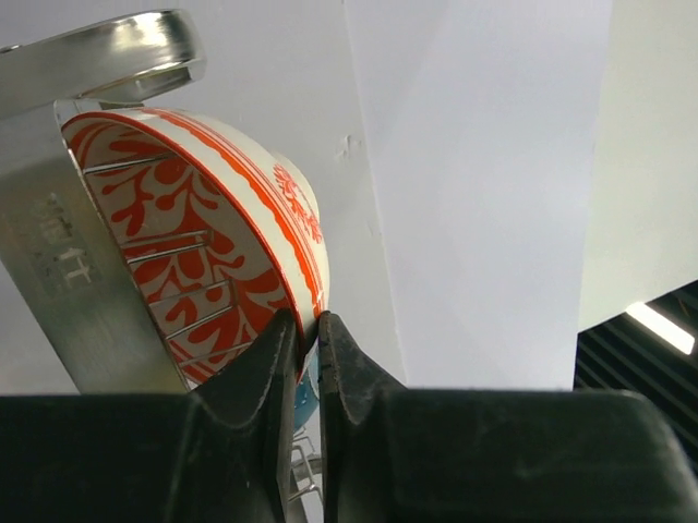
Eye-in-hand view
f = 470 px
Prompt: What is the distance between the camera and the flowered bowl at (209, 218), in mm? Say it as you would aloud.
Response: One hundred eighty-five millimetres

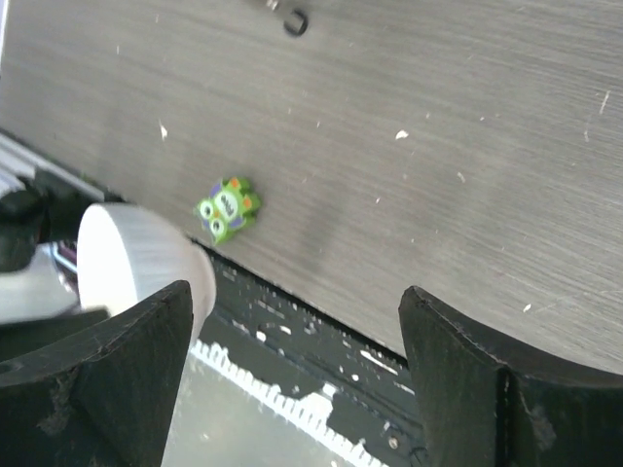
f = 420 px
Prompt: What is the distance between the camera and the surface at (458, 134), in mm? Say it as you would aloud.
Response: Three hundred sixty-four millimetres

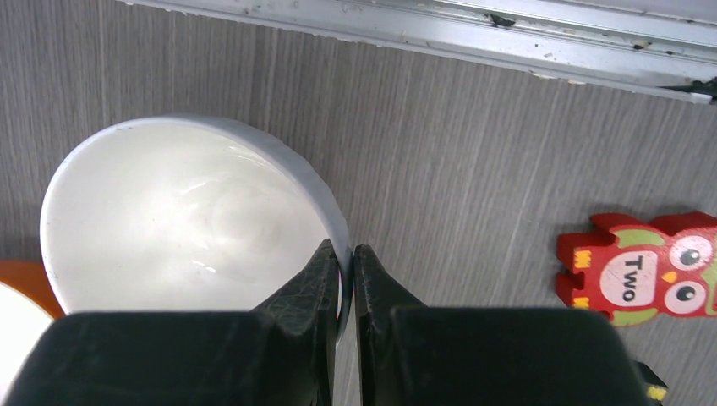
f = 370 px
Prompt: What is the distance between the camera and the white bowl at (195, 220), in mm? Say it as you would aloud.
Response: One hundred sixty-two millimetres

